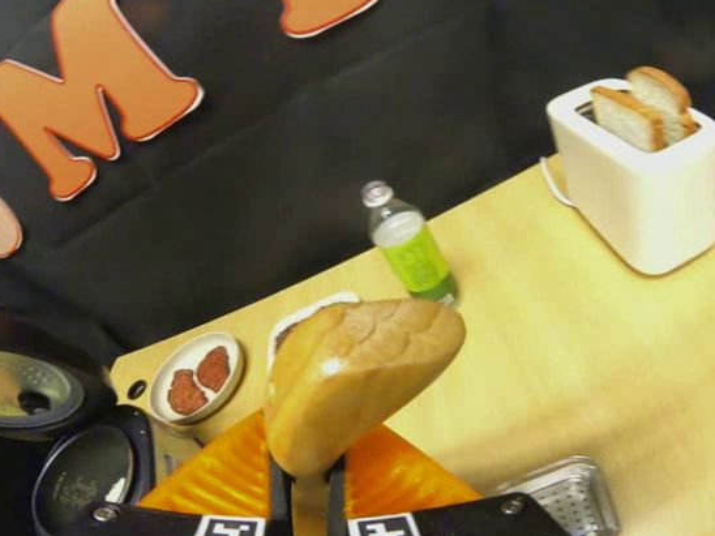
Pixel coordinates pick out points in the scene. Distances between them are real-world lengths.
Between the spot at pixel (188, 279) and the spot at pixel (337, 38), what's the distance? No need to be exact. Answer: 57 cm
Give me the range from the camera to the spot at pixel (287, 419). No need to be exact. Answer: 9 cm
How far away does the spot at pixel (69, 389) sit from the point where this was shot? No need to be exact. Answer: 35 cm
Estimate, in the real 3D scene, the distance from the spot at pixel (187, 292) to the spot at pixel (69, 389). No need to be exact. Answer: 45 cm
